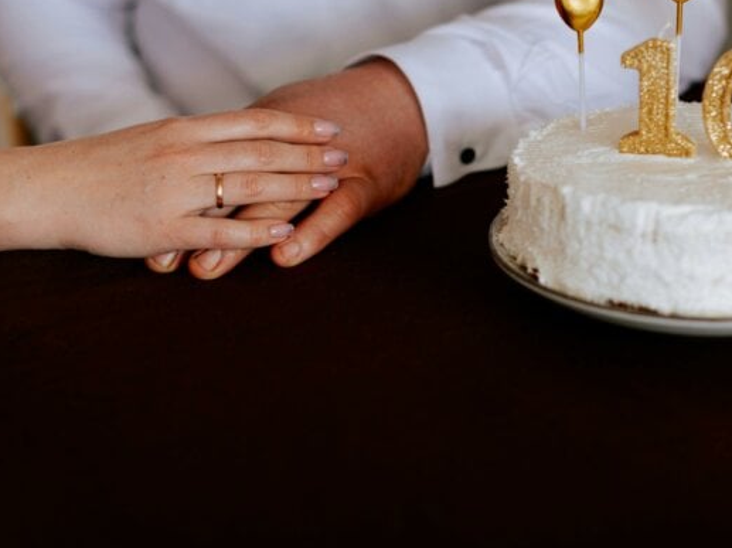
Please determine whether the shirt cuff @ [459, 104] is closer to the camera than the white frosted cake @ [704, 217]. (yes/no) no
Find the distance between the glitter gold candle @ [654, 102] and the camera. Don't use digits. one hundred one centimetres
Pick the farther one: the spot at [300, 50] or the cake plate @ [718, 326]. the spot at [300, 50]
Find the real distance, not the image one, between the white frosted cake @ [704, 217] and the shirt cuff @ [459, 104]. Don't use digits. thirty-five centimetres
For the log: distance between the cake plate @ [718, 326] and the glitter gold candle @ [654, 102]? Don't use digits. fourteen centimetres
